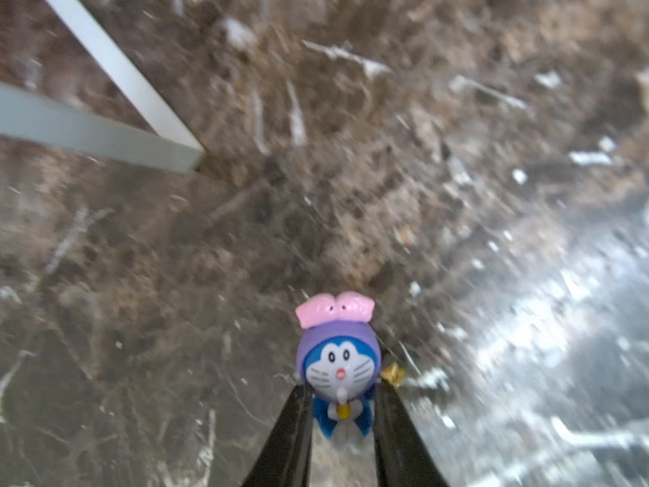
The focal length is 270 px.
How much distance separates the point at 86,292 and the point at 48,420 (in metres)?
0.09

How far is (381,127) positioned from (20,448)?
281mm

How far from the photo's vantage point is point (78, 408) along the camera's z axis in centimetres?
16.6

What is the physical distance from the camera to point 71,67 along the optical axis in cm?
14.2

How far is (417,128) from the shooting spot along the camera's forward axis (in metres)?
0.10

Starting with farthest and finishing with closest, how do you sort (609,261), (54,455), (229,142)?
(54,455) > (229,142) > (609,261)

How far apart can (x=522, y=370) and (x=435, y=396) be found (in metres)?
0.03

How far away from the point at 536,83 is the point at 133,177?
17.0cm

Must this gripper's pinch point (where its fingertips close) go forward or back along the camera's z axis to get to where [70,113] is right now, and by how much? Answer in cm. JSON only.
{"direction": "back", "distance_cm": 1.9}

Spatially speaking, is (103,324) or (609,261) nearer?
(609,261)

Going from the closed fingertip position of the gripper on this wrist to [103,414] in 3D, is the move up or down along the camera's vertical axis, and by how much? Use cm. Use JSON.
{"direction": "down", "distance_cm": 3.9}

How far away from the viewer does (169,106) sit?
12.7cm

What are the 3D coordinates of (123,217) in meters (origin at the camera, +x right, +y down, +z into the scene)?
(-0.098, -0.012, 0.141)

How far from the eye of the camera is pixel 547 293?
0.09m

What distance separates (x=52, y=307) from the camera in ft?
0.54

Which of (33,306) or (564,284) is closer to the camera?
(564,284)

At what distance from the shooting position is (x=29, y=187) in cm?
15.9

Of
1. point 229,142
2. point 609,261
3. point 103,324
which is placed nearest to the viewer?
point 609,261

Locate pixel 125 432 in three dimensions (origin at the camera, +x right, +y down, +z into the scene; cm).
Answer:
(-10.8, 9.7, 15.6)

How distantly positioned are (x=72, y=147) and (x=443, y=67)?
11.8 cm

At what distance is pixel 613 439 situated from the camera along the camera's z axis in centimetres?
8.8

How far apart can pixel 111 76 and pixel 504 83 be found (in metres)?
0.17

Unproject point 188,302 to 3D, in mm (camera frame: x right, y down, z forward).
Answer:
(-64, 26, 135)

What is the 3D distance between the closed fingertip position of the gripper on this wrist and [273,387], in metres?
0.04

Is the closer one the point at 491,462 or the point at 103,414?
the point at 491,462

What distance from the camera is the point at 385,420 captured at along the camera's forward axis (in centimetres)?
7.5

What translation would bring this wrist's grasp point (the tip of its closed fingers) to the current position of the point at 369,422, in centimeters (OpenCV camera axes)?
(1.0, 1.2, 0.6)
